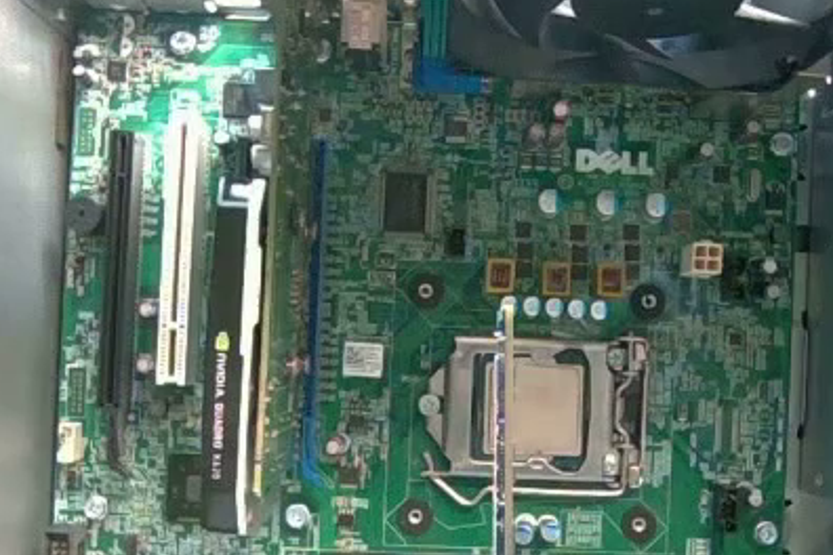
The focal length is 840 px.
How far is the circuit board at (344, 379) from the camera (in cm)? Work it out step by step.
True span ~ 24.3 cm
Endpoints: (59, 367), (784, 398)
Span in the image = sqrt((784 - 59)**2 + (398 - 367)**2) = 726 px
Depth = focal length * true span / span in the image = 840 * 24.3 / 726 = 28.1 cm
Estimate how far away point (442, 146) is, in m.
0.280
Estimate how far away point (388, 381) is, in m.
0.279
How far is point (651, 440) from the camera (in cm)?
28.2
